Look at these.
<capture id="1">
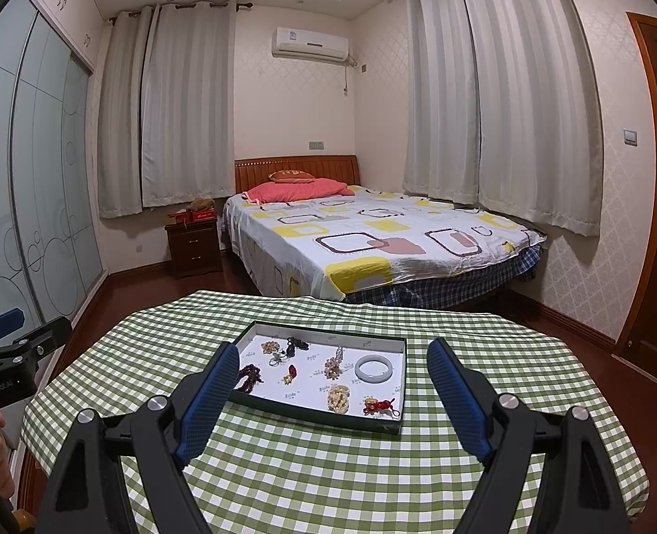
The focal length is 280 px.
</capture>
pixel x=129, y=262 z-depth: 2.2 m
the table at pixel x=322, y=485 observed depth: 0.3 m
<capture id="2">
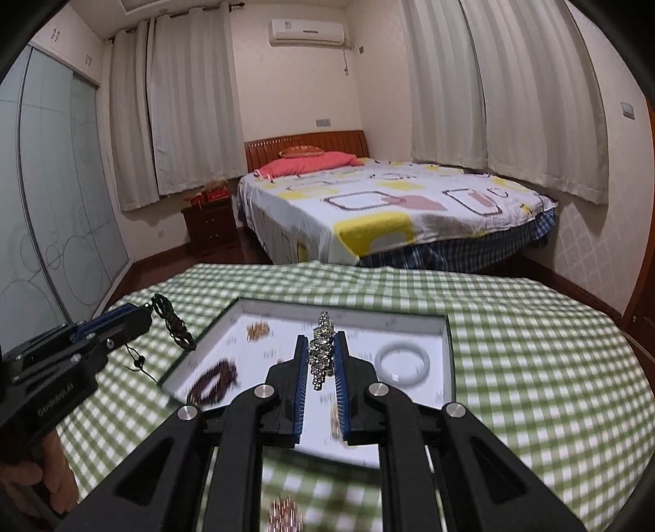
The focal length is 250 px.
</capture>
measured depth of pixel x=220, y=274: 0.6 m
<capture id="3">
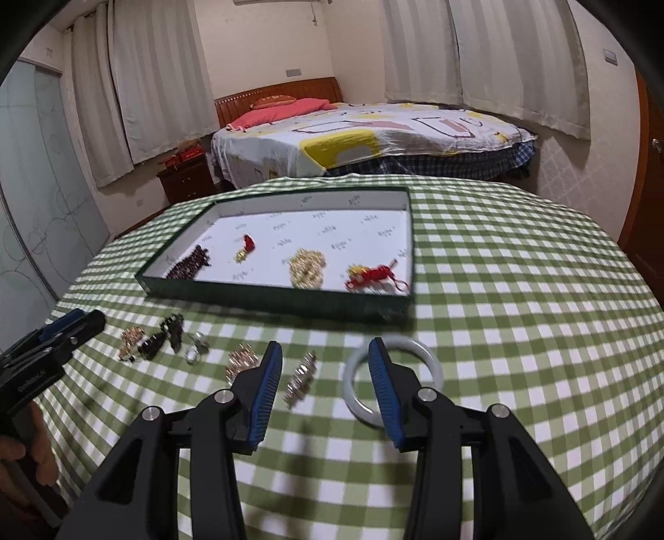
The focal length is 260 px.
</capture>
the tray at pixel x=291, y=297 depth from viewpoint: 0.2 m
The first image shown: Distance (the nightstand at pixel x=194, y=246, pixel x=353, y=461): 2.2 m
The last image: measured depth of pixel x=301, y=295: 0.2 m
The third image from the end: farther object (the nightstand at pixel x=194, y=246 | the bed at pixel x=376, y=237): The nightstand
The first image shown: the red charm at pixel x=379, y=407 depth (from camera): 0.4 m
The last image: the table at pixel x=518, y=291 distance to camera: 0.2 m
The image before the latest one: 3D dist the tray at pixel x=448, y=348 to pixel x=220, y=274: 0.6 m
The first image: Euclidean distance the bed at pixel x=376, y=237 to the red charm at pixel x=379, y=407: 0.8 m
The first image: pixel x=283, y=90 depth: 2.4 m
